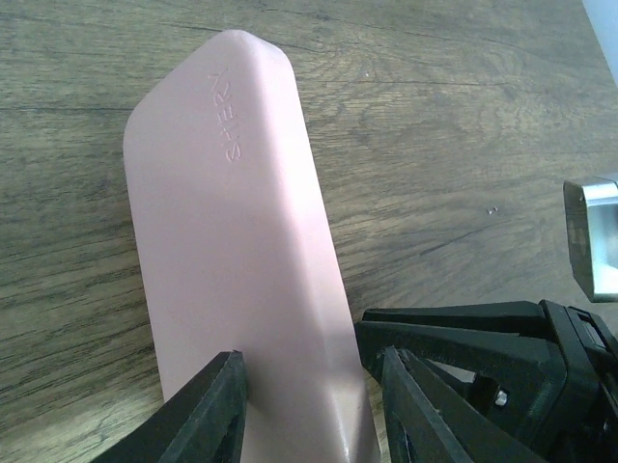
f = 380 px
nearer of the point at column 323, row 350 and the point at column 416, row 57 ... The point at column 323, row 350.
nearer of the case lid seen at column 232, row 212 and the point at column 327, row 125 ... The case lid seen at column 232, row 212.
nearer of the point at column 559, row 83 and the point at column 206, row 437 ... The point at column 206, row 437.
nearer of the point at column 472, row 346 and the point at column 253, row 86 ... The point at column 253, row 86.
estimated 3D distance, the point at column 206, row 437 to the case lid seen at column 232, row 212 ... 52 mm.
